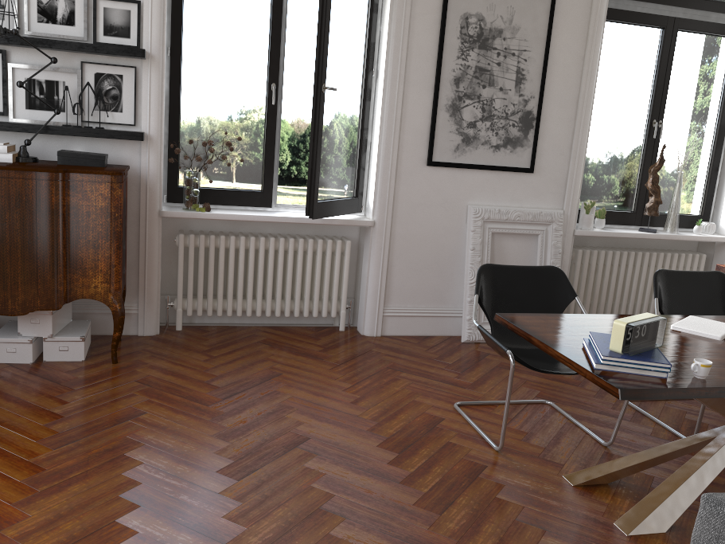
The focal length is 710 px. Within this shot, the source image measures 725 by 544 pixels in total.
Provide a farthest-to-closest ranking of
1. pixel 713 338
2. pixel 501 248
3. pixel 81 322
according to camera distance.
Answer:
pixel 501 248 > pixel 81 322 > pixel 713 338

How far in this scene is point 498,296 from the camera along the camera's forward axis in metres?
4.04

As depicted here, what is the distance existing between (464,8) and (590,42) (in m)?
1.06

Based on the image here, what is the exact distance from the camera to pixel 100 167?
436 centimetres

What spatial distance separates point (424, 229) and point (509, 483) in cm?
251

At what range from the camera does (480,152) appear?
5.41m

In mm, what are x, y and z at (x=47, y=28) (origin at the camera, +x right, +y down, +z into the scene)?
(-1992, -1539, 4455)

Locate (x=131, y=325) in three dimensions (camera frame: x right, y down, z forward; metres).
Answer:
(-1.64, 0.38, 5.01)

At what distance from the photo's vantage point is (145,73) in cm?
467

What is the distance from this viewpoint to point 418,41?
16.8 feet

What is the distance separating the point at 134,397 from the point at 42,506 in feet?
3.82

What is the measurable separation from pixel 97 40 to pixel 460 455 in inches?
134

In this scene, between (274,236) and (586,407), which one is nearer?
(586,407)

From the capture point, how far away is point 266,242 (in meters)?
5.32

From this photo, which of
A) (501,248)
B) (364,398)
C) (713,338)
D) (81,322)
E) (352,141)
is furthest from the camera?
(501,248)

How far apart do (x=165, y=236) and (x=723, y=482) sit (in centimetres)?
397

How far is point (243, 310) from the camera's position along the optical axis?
540 centimetres

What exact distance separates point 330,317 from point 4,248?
8.35ft

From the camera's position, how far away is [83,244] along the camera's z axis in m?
4.21

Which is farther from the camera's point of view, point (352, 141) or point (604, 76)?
point (604, 76)

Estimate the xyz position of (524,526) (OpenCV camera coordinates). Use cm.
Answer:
(68, 106, 295)

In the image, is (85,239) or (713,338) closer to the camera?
(713,338)

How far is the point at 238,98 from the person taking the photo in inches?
203
